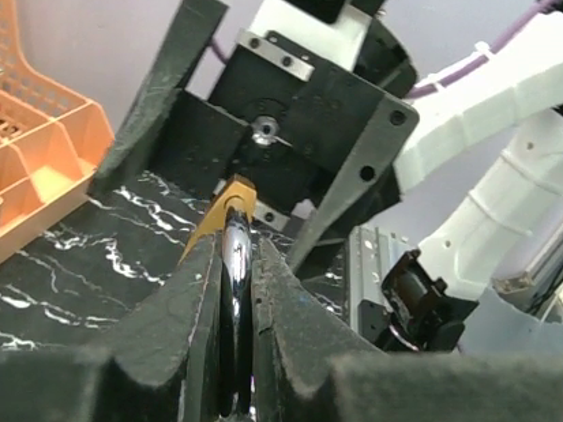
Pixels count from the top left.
> What's the 3D distance pixel (x=280, y=204) to pixel (x=445, y=166) (centimetres)? Round it. Answer in JSON.
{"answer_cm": 59}
> which is deeper pixel (x=307, y=177) or pixel (x=436, y=275)
Answer in JSON.
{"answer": "pixel (x=436, y=275)"}
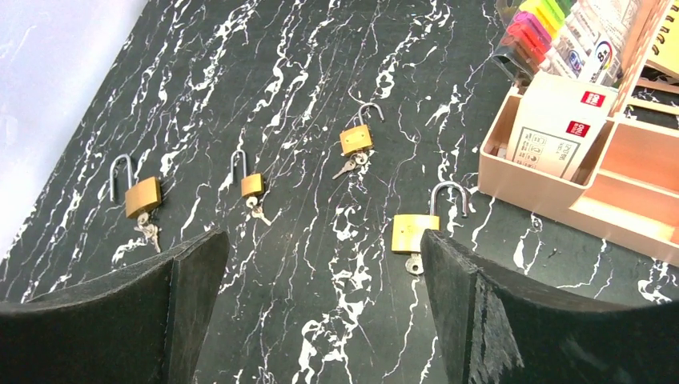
> What's the 3D distance pixel (x=415, y=194) to pixel (x=206, y=299) (centimetres)? Round it. Answer in JSON.
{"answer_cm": 30}
> which is deeper pixel (x=130, y=297) or pixel (x=26, y=20)
Answer in JSON.
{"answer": "pixel (x=26, y=20)"}
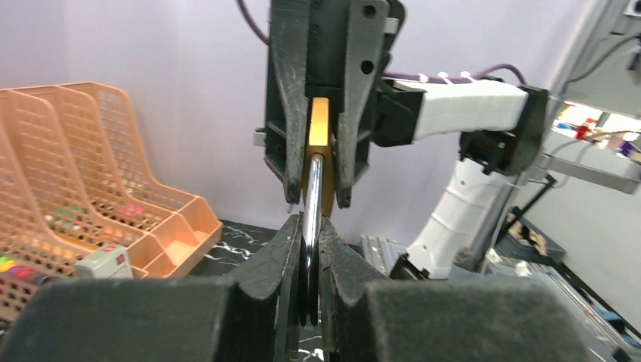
> What's the 3D distance pixel (x=106, y=47) to pixel (x=308, y=344) (centimetres)? Round it. Answer in JSON.
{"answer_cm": 72}
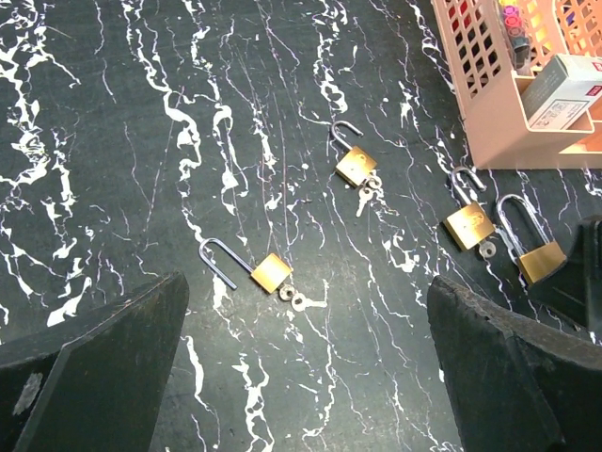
> What's the 3D distance pixel (x=476, y=71) to pixel (x=571, y=225) (centimetres)? Round it. Answer in JSON.
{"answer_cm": 22}
